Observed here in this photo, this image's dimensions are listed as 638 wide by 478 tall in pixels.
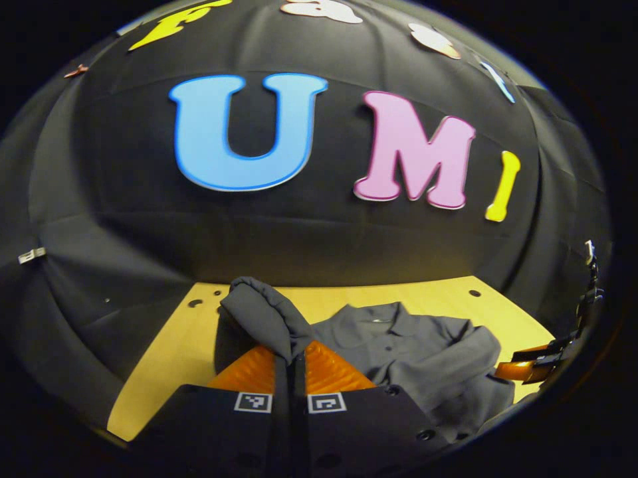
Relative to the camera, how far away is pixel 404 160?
437mm

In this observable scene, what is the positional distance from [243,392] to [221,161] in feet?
1.422

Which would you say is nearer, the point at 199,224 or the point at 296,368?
the point at 296,368

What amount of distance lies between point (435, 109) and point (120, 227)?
900mm

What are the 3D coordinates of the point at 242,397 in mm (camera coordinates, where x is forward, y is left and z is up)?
(57, 27, -70)

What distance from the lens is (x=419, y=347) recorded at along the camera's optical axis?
0.399m

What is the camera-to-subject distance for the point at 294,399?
0.215 feet

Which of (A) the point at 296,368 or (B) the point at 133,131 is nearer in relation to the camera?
(A) the point at 296,368

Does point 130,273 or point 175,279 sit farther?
point 175,279

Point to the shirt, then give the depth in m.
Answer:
(412, 346), 0.405 m

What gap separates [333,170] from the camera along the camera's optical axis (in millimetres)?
433

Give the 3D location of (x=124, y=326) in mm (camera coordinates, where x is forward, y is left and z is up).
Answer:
(373, 558, -293)

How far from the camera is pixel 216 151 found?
361 mm

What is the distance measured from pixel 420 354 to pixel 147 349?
23.72 inches

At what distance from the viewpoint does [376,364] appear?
0.361 m

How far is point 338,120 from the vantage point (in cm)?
38.4

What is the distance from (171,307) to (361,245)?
59.9 cm

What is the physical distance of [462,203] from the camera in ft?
1.680

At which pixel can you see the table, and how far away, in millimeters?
(166, 352), 294 millimeters
